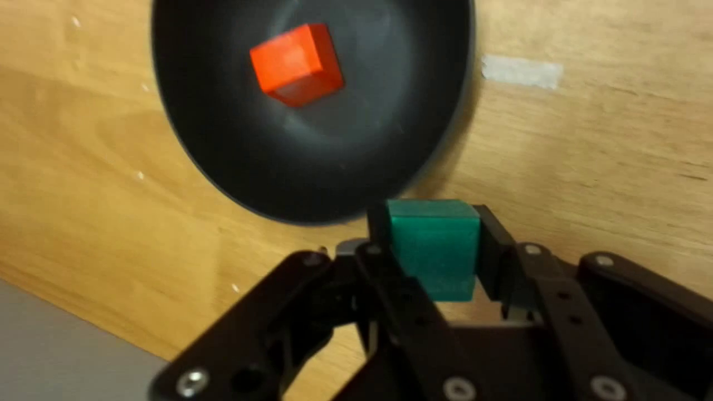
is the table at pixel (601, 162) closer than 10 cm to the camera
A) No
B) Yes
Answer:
A)
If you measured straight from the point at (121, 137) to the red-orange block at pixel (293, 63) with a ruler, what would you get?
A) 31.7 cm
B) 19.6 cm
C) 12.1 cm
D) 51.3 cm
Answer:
B)
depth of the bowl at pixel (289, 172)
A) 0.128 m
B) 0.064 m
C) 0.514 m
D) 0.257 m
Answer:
D)
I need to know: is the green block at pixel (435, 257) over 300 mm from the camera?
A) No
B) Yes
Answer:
A)
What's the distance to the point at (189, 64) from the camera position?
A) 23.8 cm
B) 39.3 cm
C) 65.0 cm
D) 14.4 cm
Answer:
A)
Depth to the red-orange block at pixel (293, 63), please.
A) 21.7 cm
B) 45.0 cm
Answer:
A)
